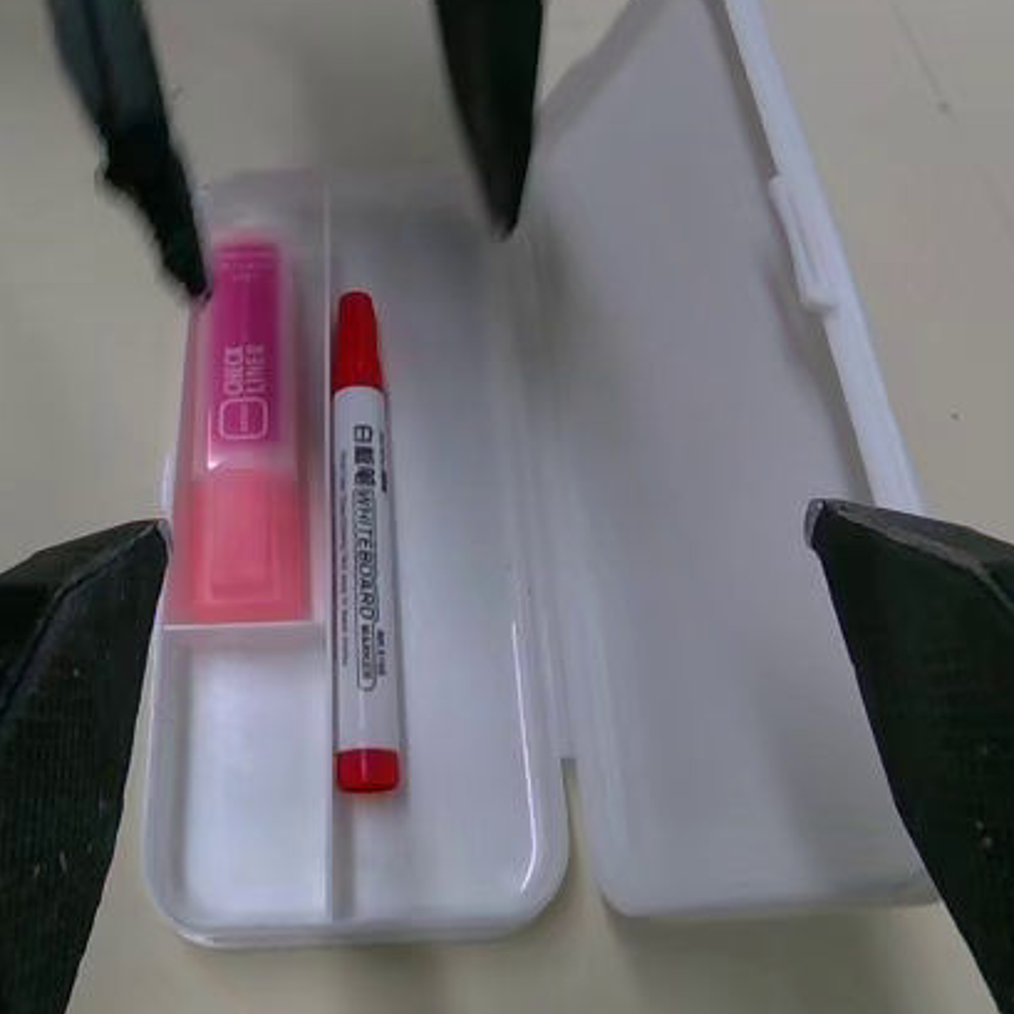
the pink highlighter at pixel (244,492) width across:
1 inch
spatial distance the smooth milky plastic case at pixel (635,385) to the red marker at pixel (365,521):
3 inches
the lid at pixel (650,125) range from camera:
8 inches
